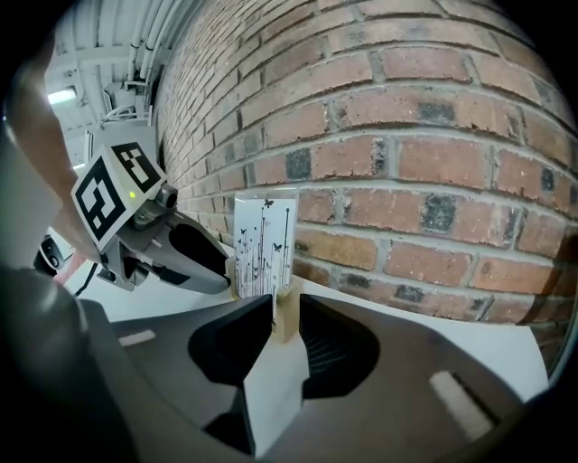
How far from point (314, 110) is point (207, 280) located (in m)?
0.24

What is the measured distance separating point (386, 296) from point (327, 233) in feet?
0.42

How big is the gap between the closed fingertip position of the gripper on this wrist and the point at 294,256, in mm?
139

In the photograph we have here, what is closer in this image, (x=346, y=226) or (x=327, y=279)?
(x=346, y=226)

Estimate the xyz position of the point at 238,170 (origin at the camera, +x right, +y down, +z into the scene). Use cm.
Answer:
(-10.1, -12.7, 26.7)

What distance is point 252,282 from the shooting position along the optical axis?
14.7 centimetres

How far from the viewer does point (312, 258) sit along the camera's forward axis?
0.22 metres

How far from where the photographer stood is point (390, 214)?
134mm

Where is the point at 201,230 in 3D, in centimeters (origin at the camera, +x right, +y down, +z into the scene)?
(-12.3, 0.0, 18.0)

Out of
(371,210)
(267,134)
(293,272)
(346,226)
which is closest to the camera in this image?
(371,210)

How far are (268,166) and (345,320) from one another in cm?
22.9

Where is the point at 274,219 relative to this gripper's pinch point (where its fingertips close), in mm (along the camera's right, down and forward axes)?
(-4, -63, 14)

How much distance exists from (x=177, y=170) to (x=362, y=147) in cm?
84.9

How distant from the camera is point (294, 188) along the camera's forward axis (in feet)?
0.66

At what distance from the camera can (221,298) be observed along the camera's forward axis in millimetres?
179

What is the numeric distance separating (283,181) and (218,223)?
29.2 centimetres

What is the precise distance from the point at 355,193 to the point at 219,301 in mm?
235

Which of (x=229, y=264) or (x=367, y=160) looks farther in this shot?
(x=229, y=264)

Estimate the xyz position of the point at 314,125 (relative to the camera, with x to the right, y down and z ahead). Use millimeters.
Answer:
(37, -137, 151)

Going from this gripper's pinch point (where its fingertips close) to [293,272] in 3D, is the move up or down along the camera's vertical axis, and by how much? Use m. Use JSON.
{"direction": "down", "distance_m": 0.030}

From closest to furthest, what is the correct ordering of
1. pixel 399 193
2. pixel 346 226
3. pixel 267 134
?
pixel 399 193 → pixel 346 226 → pixel 267 134

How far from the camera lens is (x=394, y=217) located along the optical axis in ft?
0.43

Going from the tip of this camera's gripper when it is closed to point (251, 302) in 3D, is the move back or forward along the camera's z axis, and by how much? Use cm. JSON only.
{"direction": "back", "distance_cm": 1.9}

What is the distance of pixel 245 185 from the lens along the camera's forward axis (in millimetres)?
269

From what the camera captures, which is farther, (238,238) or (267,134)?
(267,134)

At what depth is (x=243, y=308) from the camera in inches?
2.94

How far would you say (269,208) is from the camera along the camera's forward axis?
123 mm
